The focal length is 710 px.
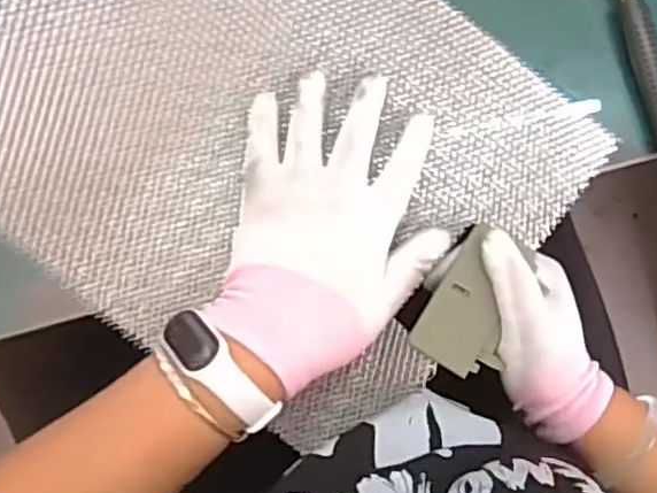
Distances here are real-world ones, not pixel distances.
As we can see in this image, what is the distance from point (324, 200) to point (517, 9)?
779 millimetres

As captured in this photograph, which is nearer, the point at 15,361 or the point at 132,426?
the point at 132,426

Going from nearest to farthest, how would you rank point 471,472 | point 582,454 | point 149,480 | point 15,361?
point 471,472 → point 149,480 → point 582,454 → point 15,361

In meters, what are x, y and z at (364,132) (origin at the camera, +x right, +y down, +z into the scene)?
(0.022, -0.067, 0.414)

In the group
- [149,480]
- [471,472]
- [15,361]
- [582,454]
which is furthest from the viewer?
[15,361]

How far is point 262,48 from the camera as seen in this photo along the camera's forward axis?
0.439 meters

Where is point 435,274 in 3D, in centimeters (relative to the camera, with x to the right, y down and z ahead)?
(6.6, 1.7, 43.0)

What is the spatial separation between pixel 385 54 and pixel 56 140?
0.197m

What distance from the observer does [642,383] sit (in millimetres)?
1180

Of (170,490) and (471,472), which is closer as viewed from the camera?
(471,472)

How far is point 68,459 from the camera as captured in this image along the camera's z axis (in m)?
0.367

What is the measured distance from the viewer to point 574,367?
405mm

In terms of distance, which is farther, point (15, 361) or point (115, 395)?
point (15, 361)

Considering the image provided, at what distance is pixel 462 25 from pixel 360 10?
0.065 m

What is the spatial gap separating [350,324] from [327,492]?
0.094 metres

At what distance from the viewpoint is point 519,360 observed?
1.294ft

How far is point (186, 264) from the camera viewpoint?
43.3cm

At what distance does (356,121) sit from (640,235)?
2.893 feet

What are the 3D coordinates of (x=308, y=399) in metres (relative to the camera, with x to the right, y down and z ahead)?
(-0.010, 0.092, 0.438)

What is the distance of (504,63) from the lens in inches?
17.13

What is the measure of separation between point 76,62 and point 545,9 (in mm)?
791

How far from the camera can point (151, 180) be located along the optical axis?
0.439 meters

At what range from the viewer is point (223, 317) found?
38.5cm
